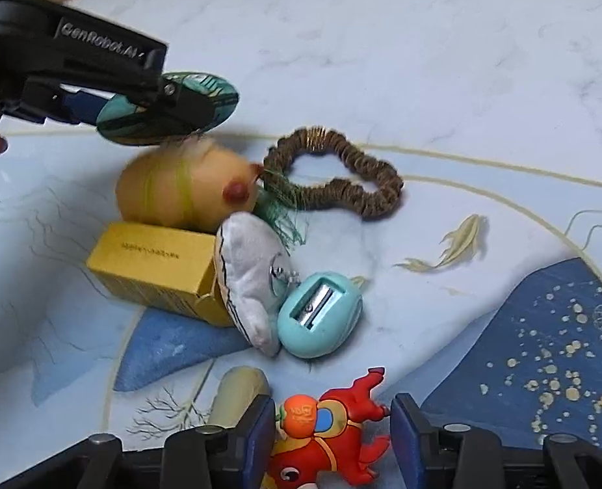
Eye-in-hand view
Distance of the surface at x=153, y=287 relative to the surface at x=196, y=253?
Just about 2.5 centimeters.
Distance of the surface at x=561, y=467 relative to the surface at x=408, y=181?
Just about 20.3 centimeters.
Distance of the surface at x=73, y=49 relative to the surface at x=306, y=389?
Just about 16.6 centimeters.
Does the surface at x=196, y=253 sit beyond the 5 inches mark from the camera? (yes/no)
yes
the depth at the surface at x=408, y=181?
I'd estimate 25.9 centimeters.
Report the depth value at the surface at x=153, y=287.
Around 21.4 centimeters.
